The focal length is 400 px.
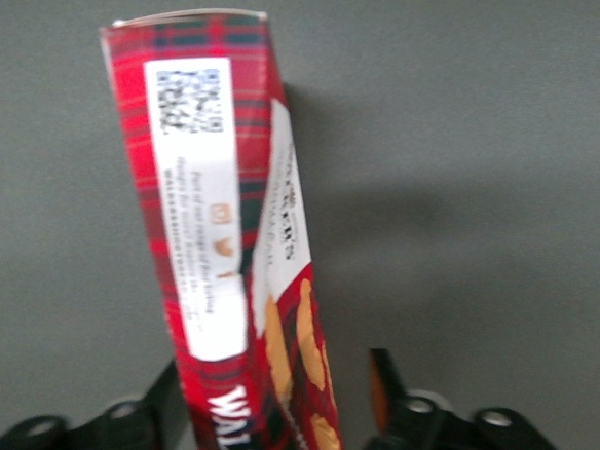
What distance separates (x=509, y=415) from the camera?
0.323ft

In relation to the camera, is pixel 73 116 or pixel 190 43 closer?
pixel 190 43

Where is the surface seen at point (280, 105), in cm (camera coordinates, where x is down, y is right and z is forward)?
(-3.1, -0.5, 10.3)

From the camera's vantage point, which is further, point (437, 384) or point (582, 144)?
point (437, 384)

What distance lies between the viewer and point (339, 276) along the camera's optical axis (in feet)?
0.690

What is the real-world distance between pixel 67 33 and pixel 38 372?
0.178 m

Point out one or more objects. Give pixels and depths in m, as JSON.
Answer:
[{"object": "red cookie box", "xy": [239, 278], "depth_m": 0.095}]

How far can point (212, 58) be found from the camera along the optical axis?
0.083 m

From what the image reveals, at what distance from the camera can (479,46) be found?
193mm

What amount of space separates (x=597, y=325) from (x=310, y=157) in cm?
18.2

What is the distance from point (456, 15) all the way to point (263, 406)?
192 mm

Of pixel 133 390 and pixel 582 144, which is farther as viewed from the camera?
pixel 133 390

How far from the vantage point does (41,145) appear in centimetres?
20.1

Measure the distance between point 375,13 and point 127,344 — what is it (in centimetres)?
21.3

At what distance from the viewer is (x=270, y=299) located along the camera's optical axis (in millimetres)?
113

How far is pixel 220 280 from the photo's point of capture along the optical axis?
9.4 centimetres

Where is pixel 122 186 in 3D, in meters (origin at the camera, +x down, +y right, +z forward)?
(-0.019, -0.090, 0.204)

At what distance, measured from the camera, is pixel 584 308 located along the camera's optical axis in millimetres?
212
